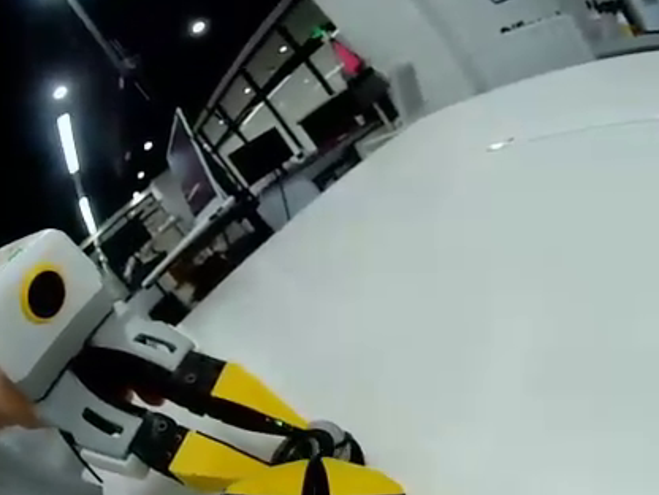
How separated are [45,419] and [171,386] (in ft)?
0.24

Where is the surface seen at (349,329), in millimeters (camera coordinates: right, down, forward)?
(14, 57, 231)

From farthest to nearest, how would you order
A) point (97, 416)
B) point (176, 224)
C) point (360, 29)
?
point (176, 224)
point (360, 29)
point (97, 416)

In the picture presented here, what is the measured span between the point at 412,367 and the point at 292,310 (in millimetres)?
171

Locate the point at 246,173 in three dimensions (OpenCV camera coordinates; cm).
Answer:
(-59.5, -54.6, 235.1)

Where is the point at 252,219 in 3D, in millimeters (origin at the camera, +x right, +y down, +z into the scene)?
(-186, -70, 801)

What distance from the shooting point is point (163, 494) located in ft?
0.54

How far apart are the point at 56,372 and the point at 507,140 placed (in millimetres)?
504

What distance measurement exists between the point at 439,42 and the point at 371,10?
0.45 m

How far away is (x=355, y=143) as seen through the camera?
6.750 feet

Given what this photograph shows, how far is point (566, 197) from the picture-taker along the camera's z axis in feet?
0.68

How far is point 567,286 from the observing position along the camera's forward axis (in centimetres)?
14.3

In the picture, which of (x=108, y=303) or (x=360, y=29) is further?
(x=360, y=29)

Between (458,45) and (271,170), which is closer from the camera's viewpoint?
(458,45)

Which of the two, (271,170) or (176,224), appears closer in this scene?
(271,170)

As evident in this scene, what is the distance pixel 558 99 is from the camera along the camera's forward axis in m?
0.45

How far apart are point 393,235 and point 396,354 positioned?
0.17 m

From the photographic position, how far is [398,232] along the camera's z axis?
0.33 metres

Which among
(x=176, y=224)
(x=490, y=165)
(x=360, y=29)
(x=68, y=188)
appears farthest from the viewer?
(x=176, y=224)

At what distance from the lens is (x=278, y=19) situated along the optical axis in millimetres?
2750

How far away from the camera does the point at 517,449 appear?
3.61 inches

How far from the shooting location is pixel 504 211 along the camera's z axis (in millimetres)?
246

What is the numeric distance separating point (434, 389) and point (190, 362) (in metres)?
0.12
